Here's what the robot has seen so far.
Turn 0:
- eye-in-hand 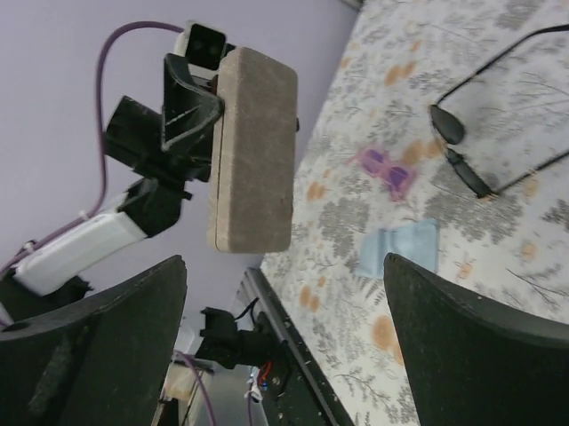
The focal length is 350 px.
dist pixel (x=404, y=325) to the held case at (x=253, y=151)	185 mm
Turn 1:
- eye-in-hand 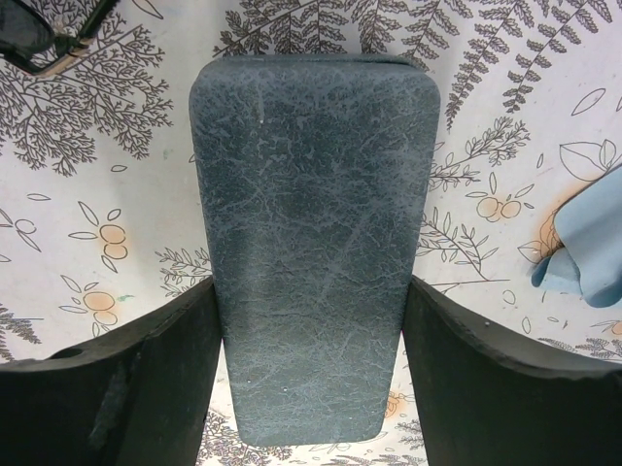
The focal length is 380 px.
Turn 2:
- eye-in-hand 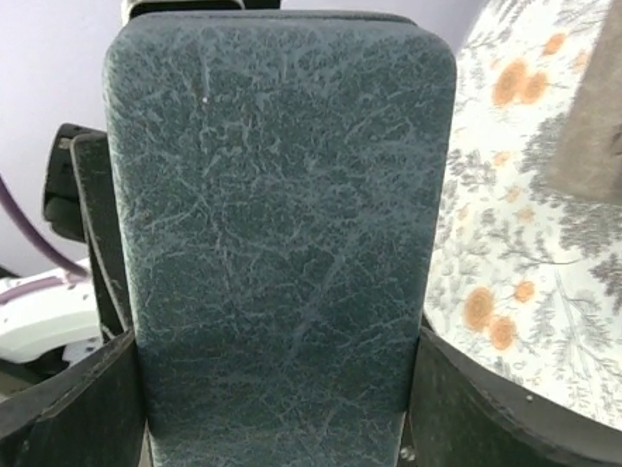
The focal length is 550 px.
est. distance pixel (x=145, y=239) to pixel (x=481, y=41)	587 mm
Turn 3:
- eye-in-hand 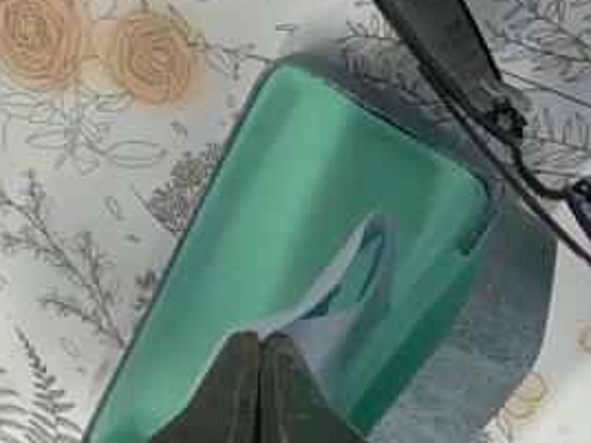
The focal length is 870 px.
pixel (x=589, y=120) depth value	215 mm
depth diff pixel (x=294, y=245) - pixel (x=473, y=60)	57 mm
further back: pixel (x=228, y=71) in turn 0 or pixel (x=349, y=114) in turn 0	pixel (x=349, y=114) in turn 0
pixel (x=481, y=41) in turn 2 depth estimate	614 mm
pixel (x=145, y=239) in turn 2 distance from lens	109 mm
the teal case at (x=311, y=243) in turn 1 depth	117 mm
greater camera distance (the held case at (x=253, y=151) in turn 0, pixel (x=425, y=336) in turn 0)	the held case at (x=253, y=151) in turn 0
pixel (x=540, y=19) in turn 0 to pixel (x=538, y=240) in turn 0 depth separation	64 mm
